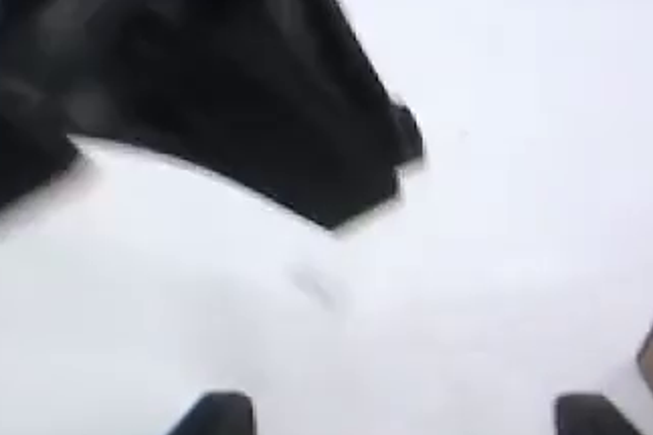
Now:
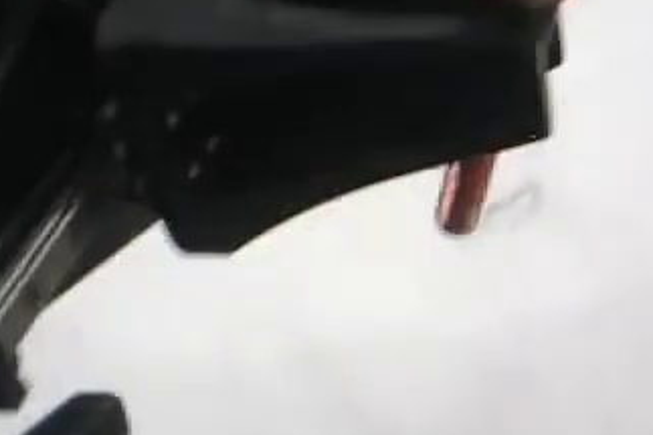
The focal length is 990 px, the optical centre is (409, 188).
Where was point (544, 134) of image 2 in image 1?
moved
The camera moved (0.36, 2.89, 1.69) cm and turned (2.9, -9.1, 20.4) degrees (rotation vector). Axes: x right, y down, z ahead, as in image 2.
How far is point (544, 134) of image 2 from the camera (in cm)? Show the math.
Same point in image 1: it moved, so can't triangulate
Estimated depth ~ 17.2 cm
